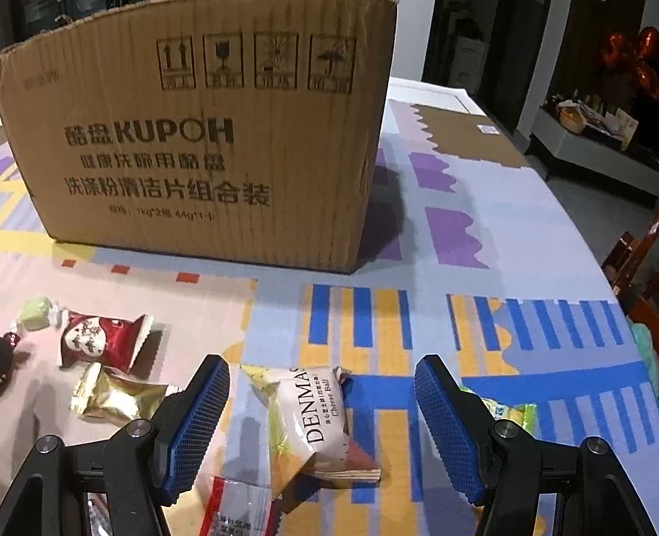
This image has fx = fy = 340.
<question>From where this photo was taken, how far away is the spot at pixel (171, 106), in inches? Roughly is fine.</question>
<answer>5 inches</answer>
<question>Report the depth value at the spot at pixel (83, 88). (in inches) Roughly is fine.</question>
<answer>5 inches</answer>
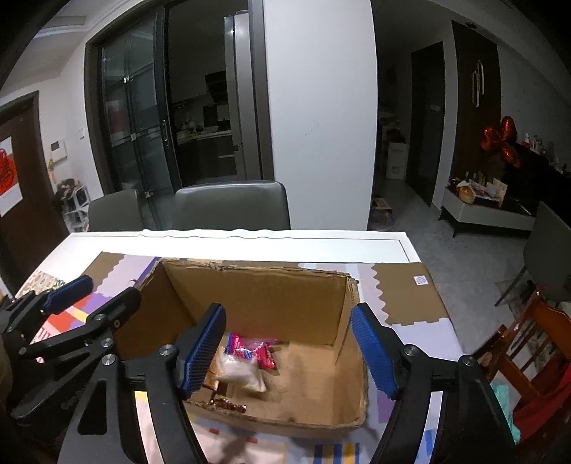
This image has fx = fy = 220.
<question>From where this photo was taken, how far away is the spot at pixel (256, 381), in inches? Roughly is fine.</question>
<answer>9 inches</answer>
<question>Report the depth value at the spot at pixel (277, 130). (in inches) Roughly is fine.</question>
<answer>43 inches</answer>
